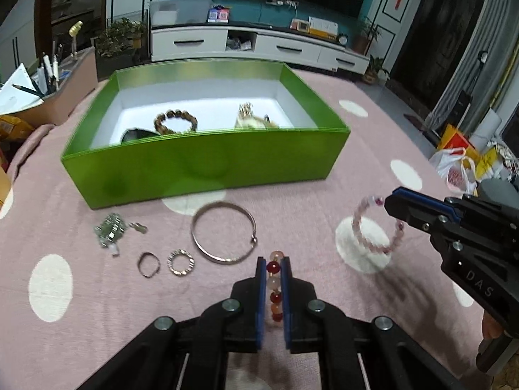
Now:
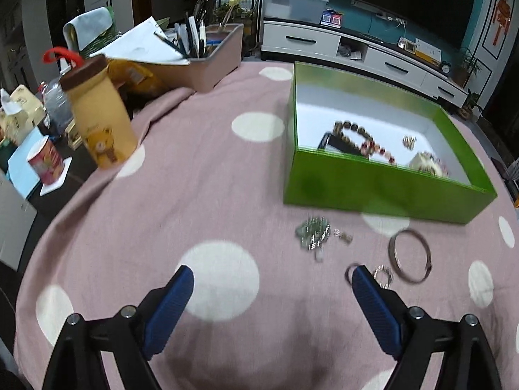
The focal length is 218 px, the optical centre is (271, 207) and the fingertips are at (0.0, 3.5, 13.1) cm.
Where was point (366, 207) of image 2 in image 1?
[172, 190]
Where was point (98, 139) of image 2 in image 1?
out of view
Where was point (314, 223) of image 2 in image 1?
[105, 221]
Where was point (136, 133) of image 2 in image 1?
[9, 179]
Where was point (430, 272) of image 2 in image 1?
[257, 245]
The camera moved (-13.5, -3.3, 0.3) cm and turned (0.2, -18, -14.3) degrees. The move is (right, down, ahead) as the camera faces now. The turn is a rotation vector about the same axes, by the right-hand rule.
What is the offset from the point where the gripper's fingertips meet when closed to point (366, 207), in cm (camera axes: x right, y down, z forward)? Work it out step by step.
Same point in image 1: (172, 190)
Lens distortion: too large to triangulate
Depth: about 21.1 cm
Right of the camera: about 9.8 cm
Down from the camera: about 0.1 cm
From the fingertips = (right, down, depth) - fingertips = (9.8, 0.1, 21.1) - (0.0, 3.5, 13.1) = (9.8, -3.4, 8.0) cm
Between the fingers? no
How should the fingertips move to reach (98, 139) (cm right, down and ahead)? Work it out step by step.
Same point in image 1: out of view, so can't triangulate
Depth: about 18.7 cm
Right of the camera: about -20.5 cm
Down from the camera: about -8.0 cm
From the fingertips = (right, down, depth) - fingertips = (-20.5, -8.0, 18.7) - (0.0, 3.5, 13.1) = (-20.5, -11.5, 5.6) cm
Between the fingers? no
